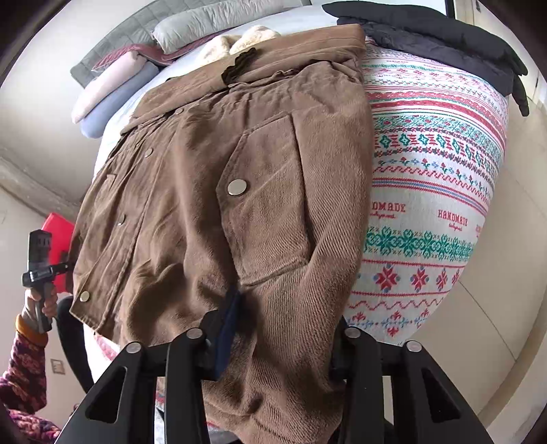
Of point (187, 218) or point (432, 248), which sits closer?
point (432, 248)

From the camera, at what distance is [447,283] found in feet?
0.389

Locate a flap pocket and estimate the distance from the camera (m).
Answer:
(263, 191), 0.144 m

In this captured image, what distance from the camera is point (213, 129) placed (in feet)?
0.671

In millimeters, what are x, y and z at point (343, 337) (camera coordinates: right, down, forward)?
(29, 42, 79)

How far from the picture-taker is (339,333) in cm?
8.3

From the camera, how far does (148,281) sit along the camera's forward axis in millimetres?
142

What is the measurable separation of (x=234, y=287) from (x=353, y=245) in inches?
2.77

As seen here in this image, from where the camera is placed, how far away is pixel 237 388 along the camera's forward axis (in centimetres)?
9.1

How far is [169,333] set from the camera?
4.89 inches

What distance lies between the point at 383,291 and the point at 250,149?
0.498 ft

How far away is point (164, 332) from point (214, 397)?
6.4 cm

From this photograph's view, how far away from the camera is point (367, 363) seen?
0.060 meters

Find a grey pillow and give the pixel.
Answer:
[218, 20]

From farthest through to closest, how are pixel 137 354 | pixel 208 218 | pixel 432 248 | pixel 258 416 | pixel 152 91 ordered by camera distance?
1. pixel 152 91
2. pixel 208 218
3. pixel 432 248
4. pixel 258 416
5. pixel 137 354

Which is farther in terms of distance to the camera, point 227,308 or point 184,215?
point 184,215

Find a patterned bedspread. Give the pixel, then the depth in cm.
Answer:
(434,191), 11.9 cm

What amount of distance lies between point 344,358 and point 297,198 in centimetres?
9.4

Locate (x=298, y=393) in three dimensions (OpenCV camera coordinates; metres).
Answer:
(0.011, 0.069, 0.076)

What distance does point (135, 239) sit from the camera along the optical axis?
194 millimetres
